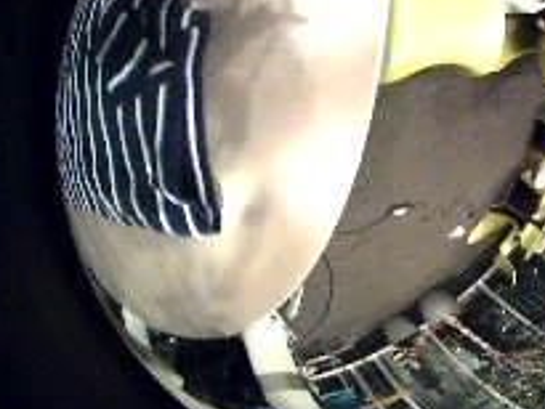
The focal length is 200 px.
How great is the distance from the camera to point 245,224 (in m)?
0.225

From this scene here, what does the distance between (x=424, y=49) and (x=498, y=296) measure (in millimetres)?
3877

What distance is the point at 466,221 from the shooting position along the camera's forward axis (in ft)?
4.870

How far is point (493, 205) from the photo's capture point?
4.637 feet

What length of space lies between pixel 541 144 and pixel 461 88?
1661 mm

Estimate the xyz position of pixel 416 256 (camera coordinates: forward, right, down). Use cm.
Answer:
(165.7, 122.5, 59.7)

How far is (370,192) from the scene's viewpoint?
1149 millimetres

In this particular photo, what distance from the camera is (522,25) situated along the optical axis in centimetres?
16.1

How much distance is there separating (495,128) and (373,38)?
180.4 cm

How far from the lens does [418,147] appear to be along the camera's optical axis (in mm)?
950

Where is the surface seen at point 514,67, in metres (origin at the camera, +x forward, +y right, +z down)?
(0.450, 1.684, -0.953)

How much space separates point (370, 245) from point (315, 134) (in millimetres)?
1496

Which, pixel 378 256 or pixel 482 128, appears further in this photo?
pixel 378 256

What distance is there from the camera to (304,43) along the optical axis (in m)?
0.124

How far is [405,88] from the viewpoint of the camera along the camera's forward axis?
74.2 centimetres

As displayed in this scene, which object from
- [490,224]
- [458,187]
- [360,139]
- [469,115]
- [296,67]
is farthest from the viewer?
[490,224]

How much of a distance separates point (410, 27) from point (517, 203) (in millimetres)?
2972

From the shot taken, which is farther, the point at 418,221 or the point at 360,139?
the point at 418,221

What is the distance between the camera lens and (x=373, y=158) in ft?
3.281

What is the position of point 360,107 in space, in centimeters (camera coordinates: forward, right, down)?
(15.0, 6.8, -8.1)

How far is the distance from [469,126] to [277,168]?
1488mm

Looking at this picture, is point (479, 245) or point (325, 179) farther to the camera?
point (479, 245)

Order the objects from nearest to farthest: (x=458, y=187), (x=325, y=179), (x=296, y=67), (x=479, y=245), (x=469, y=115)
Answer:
1. (x=296, y=67)
2. (x=325, y=179)
3. (x=469, y=115)
4. (x=458, y=187)
5. (x=479, y=245)
